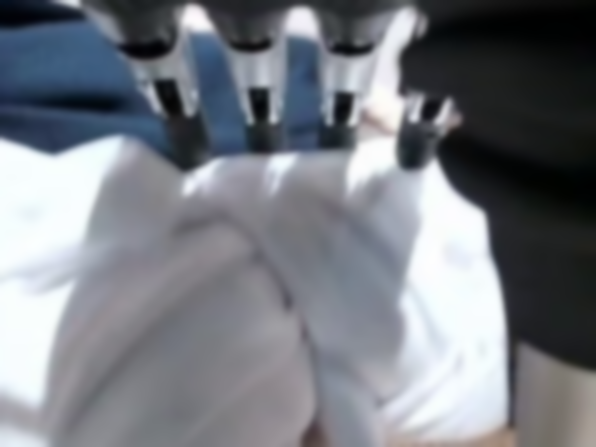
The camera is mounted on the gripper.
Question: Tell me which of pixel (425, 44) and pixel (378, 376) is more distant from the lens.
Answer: Pixel (378, 376).

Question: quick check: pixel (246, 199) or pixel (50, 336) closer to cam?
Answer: Pixel (50, 336).

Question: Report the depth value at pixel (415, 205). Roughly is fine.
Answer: 6 inches.

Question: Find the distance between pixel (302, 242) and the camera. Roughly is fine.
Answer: 6 inches.

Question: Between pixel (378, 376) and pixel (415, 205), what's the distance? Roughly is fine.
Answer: 2 inches.

